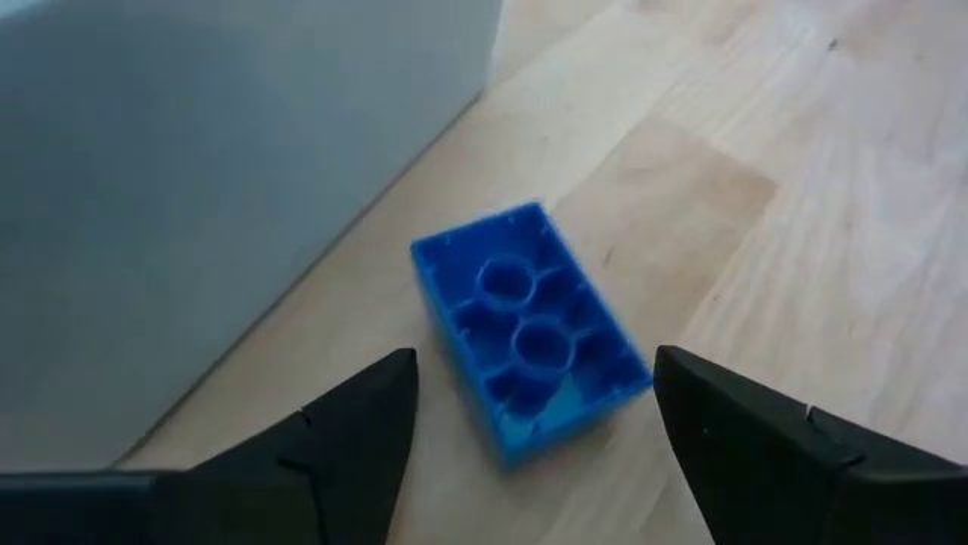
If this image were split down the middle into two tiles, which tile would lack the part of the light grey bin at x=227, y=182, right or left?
right

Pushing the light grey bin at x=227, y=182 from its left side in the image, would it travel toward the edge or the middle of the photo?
the middle

